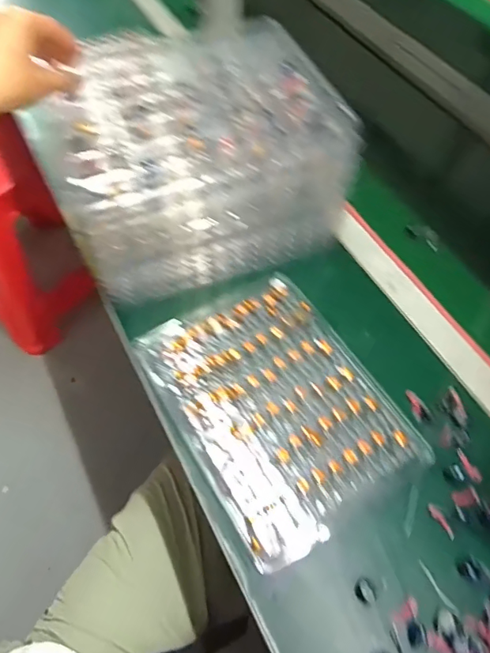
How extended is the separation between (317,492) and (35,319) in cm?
110.1

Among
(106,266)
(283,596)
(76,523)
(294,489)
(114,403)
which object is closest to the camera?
(283,596)

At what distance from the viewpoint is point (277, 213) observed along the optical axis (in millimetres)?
561

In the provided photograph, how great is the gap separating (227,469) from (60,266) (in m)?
1.021

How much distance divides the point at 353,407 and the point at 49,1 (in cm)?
133.8

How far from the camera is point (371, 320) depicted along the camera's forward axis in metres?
0.595

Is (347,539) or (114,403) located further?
(114,403)

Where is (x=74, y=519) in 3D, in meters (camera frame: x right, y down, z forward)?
(-0.422, 0.477, 1.232)

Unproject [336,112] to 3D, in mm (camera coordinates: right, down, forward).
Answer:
(97, -227, 527)

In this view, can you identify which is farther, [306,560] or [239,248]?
[239,248]

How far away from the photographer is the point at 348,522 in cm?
44.4

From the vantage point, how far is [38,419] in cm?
133.8

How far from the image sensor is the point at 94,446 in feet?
4.337

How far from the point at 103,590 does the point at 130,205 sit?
1.493ft

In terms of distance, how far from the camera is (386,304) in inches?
23.22

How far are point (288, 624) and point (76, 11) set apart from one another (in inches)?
57.03

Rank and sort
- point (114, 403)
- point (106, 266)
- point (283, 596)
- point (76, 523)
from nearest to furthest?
point (283, 596) < point (106, 266) < point (76, 523) < point (114, 403)

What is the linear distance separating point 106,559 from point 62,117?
1.732ft

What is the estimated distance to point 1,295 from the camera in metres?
1.316

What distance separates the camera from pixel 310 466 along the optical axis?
47.3 cm

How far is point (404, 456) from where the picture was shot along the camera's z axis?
1.557ft

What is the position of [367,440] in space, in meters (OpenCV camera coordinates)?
(0.119, 0.110, 0.481)

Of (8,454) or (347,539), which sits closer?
(347,539)
